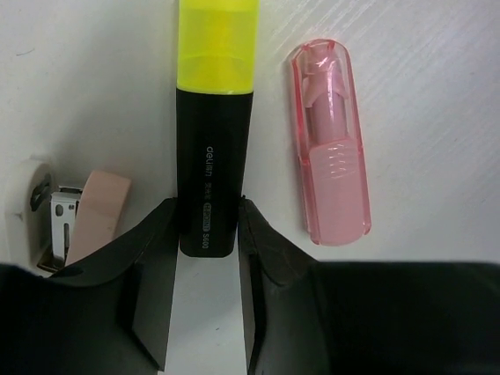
Reading the image line by line, starting at the top like a page of text, which of the yellow cap seen at (217, 42) or the pink stub comes later? -> the pink stub
From the camera's view, which of the two is not the leftmost: the yellow cap seen at (217, 42) or the pink stub? -> the pink stub
Is pulling the pink stub to the left in the photo a way to move it away from the yellow cap seen at (217, 42)? -> no
Which of the yellow cap seen at (217, 42) or the pink stub has the larger y coordinate if y increases downward in the image? -> the pink stub
